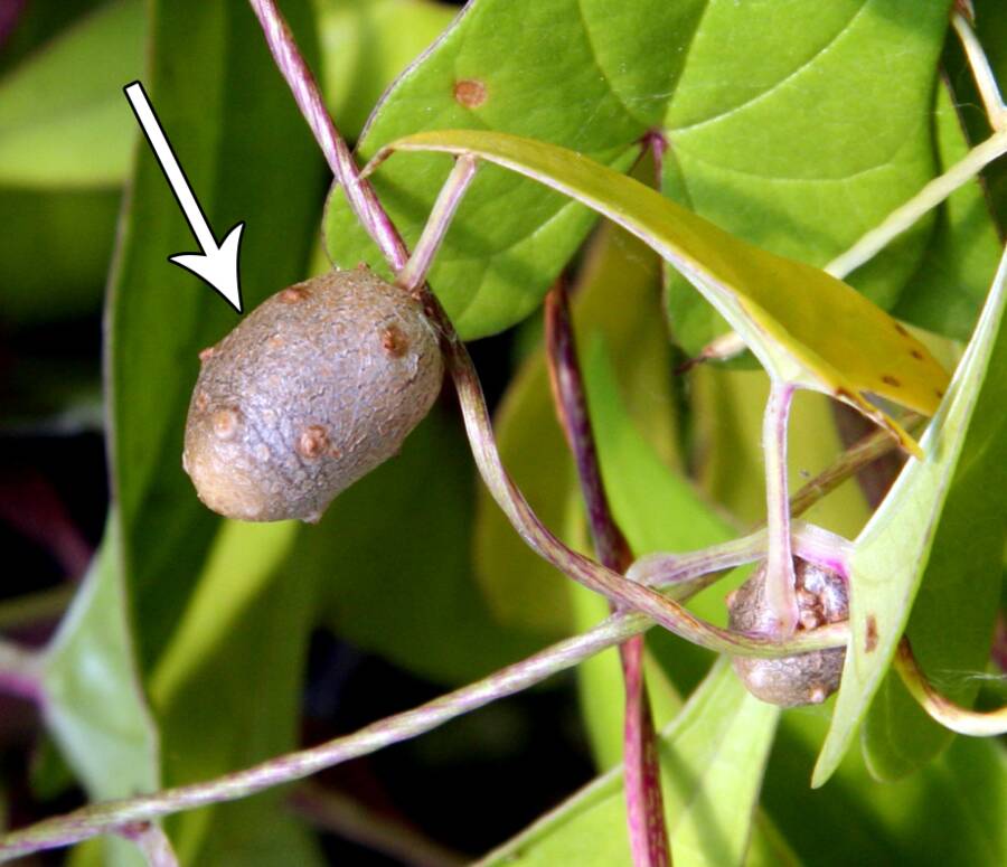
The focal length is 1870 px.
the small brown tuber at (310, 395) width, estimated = 0.5 in
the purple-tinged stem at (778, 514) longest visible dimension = 0.7 in
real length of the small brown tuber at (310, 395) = 0.8 in
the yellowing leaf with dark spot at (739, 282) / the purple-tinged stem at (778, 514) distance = 0.7 in
